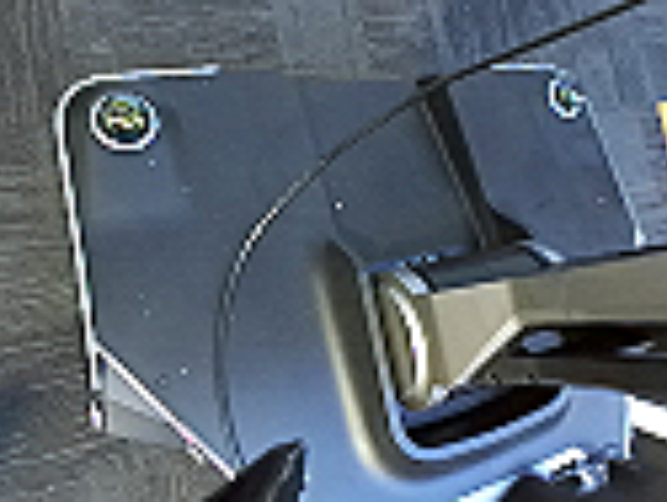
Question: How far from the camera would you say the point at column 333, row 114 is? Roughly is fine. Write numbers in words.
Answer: Fifty-eight centimetres.

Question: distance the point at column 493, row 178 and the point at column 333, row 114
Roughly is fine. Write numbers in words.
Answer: Twenty-one centimetres.

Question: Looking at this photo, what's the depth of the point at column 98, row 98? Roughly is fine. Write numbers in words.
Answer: Forty-four centimetres.

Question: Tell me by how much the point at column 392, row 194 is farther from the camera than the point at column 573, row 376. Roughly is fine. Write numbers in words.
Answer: Twenty-seven centimetres.

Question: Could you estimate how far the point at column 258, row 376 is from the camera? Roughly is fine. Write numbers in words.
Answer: Forty-two centimetres.

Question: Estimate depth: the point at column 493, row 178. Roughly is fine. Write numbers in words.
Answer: Fifty-seven centimetres.

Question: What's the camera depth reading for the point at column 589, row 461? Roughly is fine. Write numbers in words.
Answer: Fifty centimetres.

